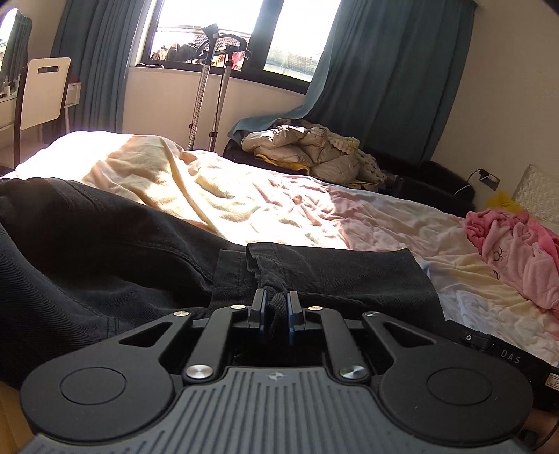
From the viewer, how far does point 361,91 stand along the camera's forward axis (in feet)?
5.067

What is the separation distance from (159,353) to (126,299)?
153 mm

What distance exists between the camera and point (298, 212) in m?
0.538

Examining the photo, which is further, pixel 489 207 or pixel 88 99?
pixel 88 99

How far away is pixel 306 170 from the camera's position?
1.303 meters

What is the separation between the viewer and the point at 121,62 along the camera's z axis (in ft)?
3.927

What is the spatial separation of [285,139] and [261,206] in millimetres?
839

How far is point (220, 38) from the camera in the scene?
3.567 ft

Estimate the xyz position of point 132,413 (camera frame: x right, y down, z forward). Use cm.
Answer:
(-3.1, 3.9, 4.1)

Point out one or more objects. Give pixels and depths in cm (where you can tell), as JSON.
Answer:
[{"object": "beige puffer jacket", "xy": [307, 150], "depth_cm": 131.2}, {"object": "black trousers", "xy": [146, 258], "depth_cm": 24.1}, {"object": "pink garment", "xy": [517, 251]}]

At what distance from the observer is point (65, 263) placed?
20.0 centimetres

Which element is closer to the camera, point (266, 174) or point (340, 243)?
point (340, 243)

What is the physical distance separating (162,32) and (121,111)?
0.687 m

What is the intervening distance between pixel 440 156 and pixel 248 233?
2.066 meters

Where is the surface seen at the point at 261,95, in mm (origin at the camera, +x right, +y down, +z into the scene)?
(-99, -919, 1577)

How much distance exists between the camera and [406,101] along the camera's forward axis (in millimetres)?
1617

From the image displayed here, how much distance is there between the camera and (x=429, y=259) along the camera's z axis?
1.846 ft

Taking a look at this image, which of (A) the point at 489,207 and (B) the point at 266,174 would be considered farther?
(A) the point at 489,207
